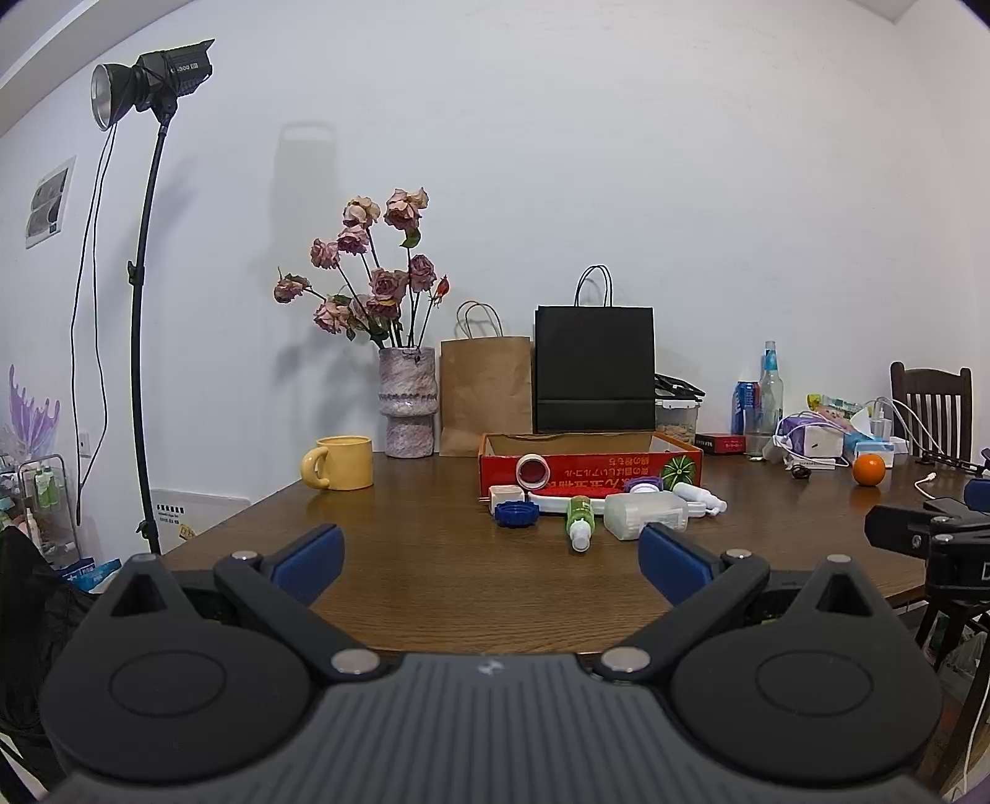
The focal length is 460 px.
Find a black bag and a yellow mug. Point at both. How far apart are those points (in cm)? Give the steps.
Black bag: at (593, 378), depth ≈ 96.1 cm
Yellow mug: at (338, 464), depth ≈ 71.1 cm
Gap across the image ≈ 48.5 cm
Depth gap = 96.1 - 71.1 = 25.0 cm
Total distance = √(gap across the image² + depth gap²) = √(48.5² + 25.0²) = 54.6 cm
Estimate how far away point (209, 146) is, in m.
1.074
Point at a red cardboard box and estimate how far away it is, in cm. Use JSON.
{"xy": [579, 459], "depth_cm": 63.5}
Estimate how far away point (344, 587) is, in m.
0.388
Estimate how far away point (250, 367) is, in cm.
112.6
